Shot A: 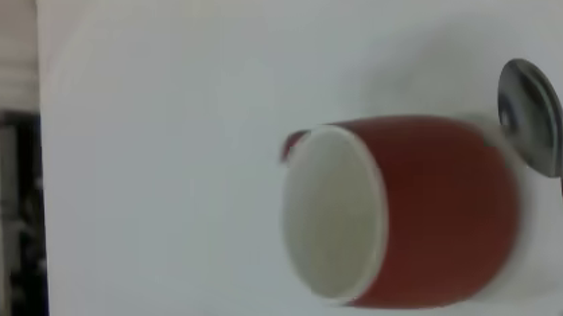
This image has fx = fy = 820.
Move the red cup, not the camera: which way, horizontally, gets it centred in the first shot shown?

left

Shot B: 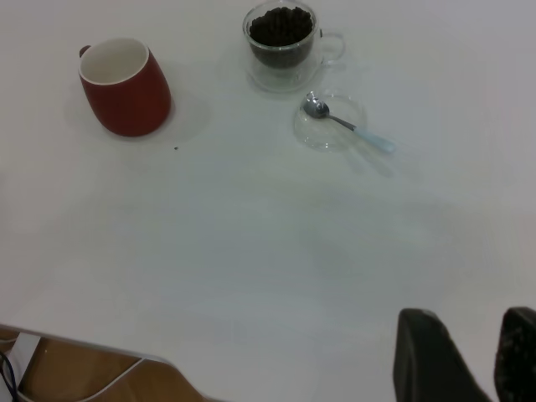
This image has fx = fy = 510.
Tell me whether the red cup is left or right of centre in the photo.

left

